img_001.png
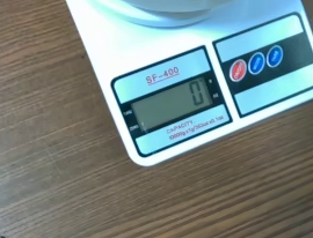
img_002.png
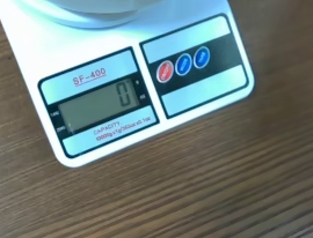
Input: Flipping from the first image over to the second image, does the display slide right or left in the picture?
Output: Left
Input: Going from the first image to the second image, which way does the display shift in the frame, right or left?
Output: Left
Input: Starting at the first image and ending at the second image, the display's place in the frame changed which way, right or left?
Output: Left
